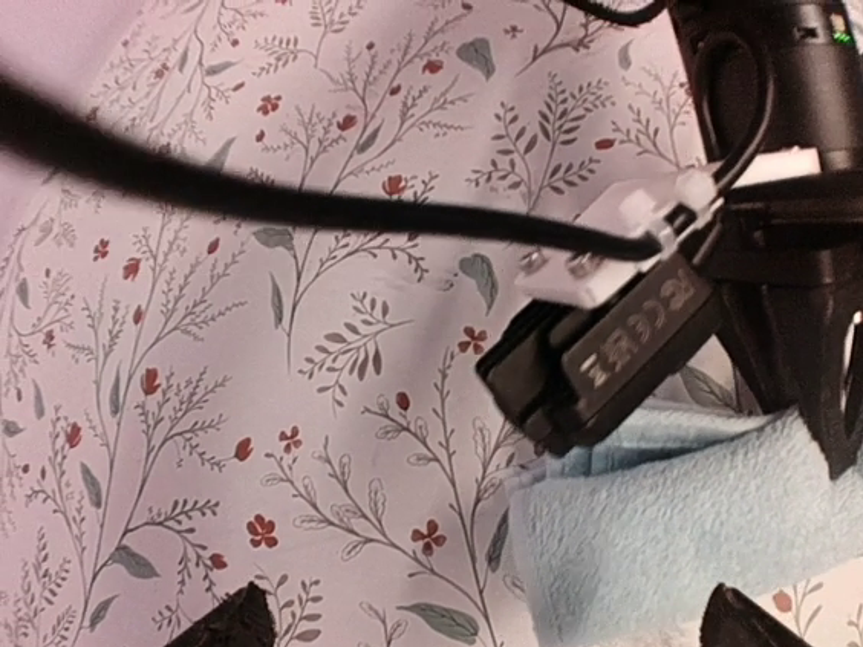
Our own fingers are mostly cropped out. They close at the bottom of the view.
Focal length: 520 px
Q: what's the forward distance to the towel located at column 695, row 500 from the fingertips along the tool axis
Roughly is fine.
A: 5 centimetres along the approach axis.
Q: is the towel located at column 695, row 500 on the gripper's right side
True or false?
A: True.
